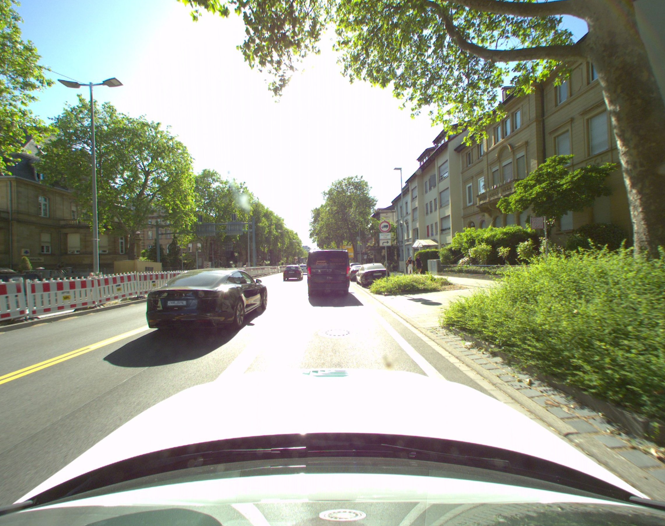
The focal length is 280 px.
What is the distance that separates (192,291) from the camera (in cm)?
549

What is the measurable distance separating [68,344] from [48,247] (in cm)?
3678

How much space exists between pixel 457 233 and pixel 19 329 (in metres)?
25.0

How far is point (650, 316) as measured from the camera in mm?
3159

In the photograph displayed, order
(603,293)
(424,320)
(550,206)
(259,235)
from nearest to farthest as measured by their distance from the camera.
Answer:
(603,293) → (424,320) → (550,206) → (259,235)

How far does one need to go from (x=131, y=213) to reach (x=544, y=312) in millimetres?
33081

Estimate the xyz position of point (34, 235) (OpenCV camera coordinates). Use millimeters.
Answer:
(-31722, -2912, 28738)

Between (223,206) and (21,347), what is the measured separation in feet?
147

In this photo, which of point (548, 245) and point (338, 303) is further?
point (548, 245)

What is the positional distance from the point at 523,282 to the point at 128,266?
2877cm

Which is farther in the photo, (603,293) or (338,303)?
(338,303)

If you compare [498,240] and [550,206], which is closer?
[550,206]

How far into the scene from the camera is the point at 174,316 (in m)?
5.27

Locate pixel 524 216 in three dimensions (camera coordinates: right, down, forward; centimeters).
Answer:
(1280, -304, 1934)

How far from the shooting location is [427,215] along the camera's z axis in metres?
36.8

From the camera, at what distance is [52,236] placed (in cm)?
3069

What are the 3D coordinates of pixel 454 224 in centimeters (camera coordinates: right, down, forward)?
(1203, -376, 2822)

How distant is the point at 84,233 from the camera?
32011 mm

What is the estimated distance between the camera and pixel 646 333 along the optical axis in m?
3.09

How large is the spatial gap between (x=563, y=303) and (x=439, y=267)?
1926 centimetres

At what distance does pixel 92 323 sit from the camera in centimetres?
734

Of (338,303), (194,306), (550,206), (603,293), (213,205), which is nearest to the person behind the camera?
(603,293)

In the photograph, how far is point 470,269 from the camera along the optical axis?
18439 millimetres
